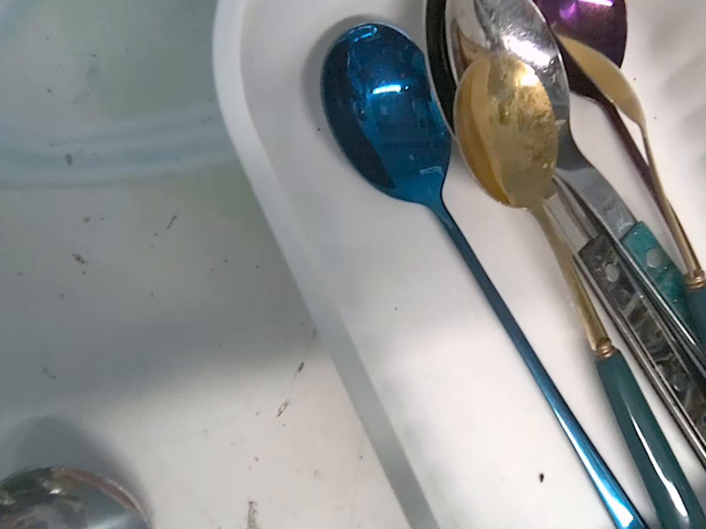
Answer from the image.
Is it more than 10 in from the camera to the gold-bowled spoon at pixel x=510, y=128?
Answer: No.
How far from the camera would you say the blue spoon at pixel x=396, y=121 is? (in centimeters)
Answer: 17.0 cm.
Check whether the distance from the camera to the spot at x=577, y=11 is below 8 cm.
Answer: No.
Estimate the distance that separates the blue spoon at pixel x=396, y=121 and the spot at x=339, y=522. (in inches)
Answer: 4.8 in.
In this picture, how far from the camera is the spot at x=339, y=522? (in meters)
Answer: 0.189 m.
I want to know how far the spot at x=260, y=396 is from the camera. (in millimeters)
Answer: 190 mm.
